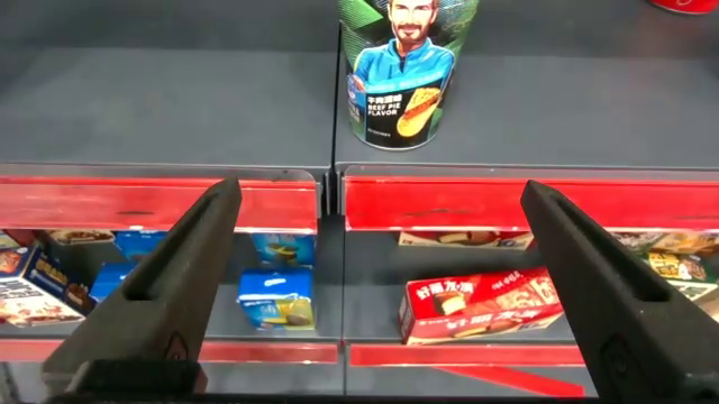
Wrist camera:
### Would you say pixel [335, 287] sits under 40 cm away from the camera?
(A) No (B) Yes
A

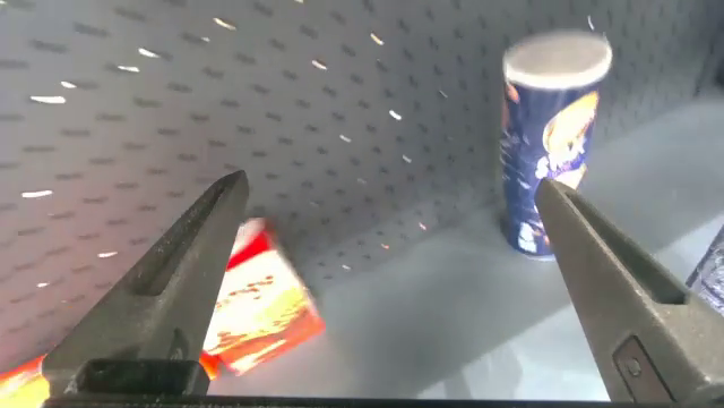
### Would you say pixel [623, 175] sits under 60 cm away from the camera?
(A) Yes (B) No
A

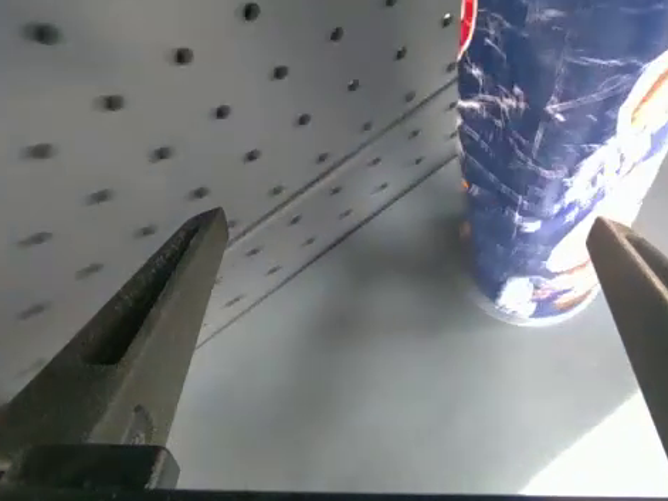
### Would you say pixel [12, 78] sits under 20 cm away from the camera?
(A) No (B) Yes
B

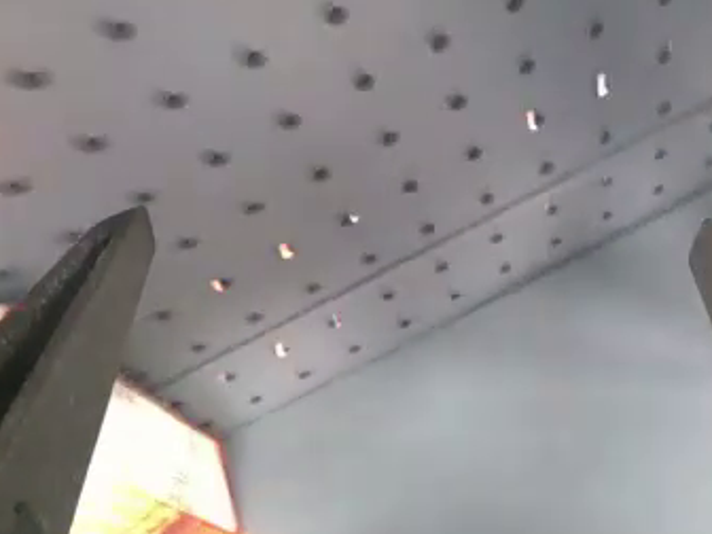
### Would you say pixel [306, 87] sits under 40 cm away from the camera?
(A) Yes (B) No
A

